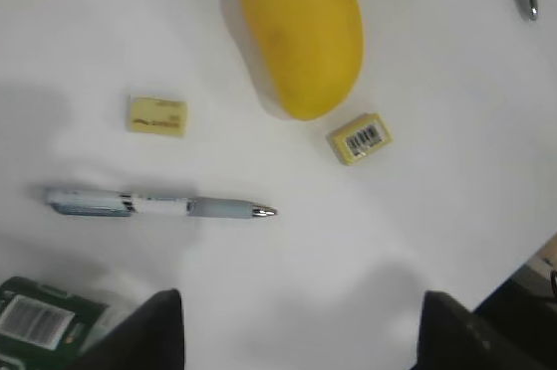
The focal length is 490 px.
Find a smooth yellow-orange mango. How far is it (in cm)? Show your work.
Position in the image: (304, 17)
Edges: (261, 51), (361, 26)
Size in the image = √((361 - 261)² + (51 - 26)²) = 103 px
True size ≈ 5.8 cm
Depth = focal length × true size / size in the image = 490 × 5.8 / 103 = 27.6 cm
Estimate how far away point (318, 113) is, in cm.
28.2
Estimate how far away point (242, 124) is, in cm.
30.6
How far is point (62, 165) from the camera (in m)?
0.29
